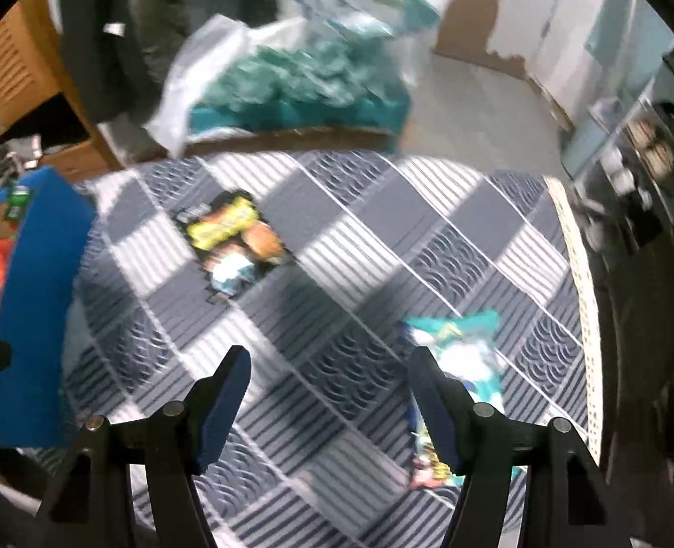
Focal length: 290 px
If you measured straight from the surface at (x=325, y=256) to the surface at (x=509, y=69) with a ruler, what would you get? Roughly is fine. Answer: I get 172cm.
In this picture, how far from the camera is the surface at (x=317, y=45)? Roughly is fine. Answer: The camera is 30cm from the surface at (x=317, y=45).
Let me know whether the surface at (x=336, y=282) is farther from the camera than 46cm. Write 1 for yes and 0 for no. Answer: 0
